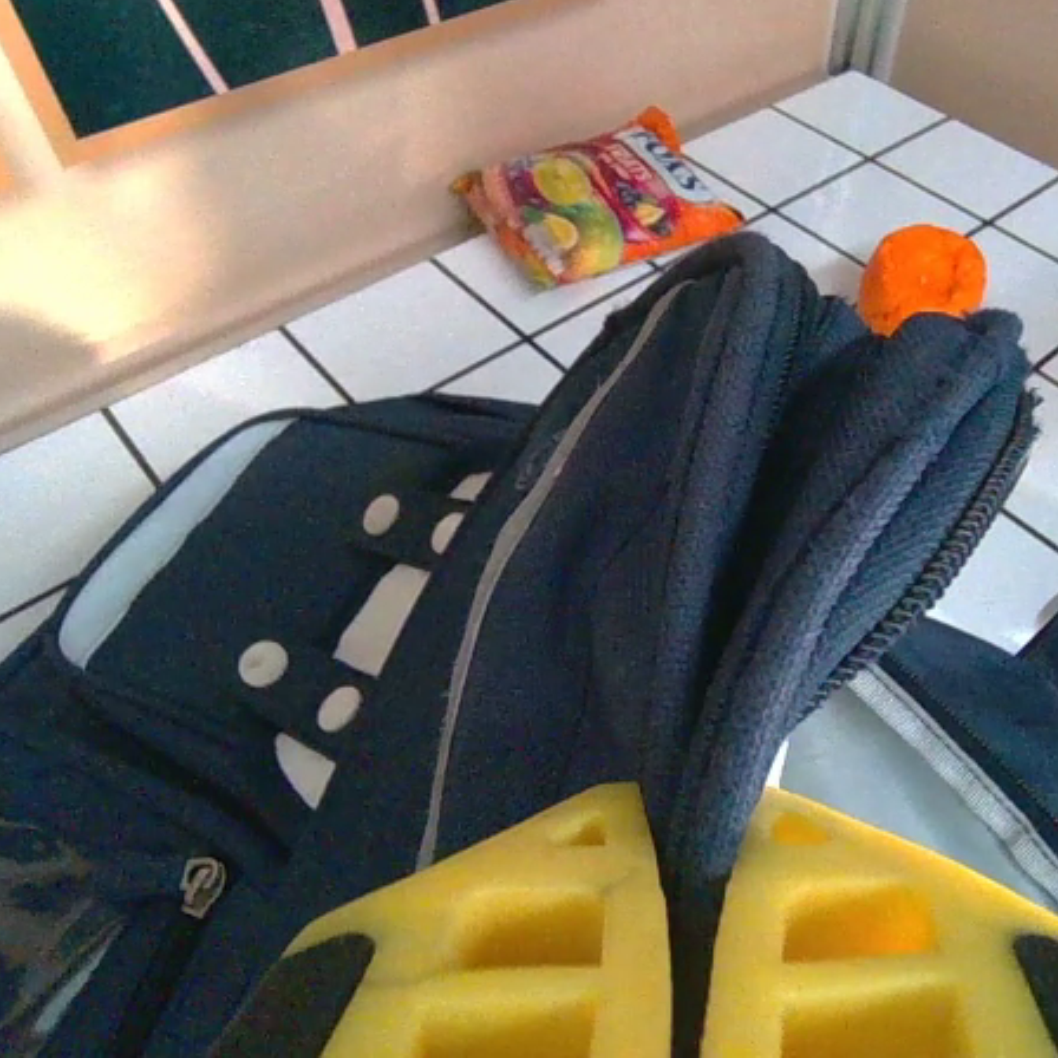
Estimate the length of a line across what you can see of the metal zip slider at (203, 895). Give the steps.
True size ≈ 1.8 cm
Edge pixels: (203, 858), (203, 917)
Size in pixels = 917 − 858 = 59 px
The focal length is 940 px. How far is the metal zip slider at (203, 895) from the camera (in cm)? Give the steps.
Depth = focal length × true size ÷ size in pixels = 940 × 1.8 ÷ 59 = 28.7 cm
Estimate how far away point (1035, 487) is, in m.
0.462
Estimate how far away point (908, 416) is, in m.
0.085
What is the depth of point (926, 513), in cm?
8.4
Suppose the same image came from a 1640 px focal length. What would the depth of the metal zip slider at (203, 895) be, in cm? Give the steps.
Depth = focal length × true size ÷ size in pixels = 1640 × 1.8 ÷ 59 = 50.0 cm
